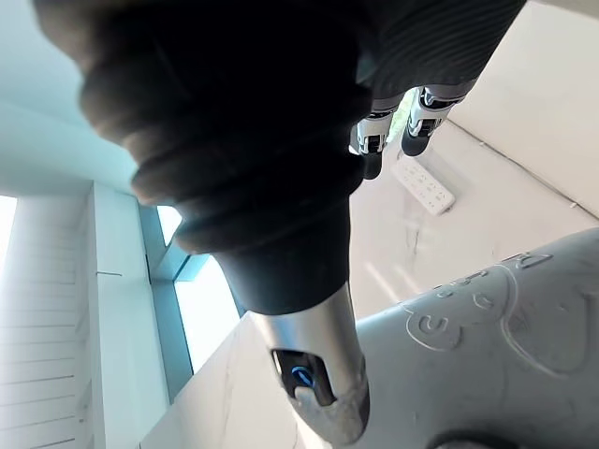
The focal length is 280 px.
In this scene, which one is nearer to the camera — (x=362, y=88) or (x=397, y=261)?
(x=362, y=88)

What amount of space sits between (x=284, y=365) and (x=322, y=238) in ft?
0.134

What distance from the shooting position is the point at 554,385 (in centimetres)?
9.0

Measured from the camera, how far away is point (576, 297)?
105mm

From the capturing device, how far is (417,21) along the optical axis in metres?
0.076

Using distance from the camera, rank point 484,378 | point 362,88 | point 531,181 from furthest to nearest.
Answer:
point 531,181 → point 484,378 → point 362,88

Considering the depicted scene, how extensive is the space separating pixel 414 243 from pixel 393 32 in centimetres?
61.1

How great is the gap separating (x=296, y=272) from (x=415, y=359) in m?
0.080

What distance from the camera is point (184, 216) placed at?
62 mm

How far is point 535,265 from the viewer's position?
0.121 meters

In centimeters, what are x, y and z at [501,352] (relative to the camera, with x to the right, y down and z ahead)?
(8.1, 4.5, 10.9)

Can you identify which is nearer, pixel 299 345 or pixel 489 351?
pixel 299 345

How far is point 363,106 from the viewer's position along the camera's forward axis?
63 millimetres

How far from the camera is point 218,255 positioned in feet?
0.218

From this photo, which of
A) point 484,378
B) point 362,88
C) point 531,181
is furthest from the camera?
point 531,181

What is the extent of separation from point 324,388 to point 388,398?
44 mm

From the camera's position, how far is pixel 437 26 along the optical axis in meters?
0.078

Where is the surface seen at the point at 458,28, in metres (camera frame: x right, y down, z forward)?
(0.047, -0.059, 0.080)

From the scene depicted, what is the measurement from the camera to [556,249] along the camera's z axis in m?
0.115

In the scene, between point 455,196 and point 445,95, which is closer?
point 445,95

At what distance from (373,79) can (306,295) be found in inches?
2.53

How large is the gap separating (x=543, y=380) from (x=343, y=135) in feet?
0.363

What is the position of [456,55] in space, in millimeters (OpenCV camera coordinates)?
(53, -58, 91)
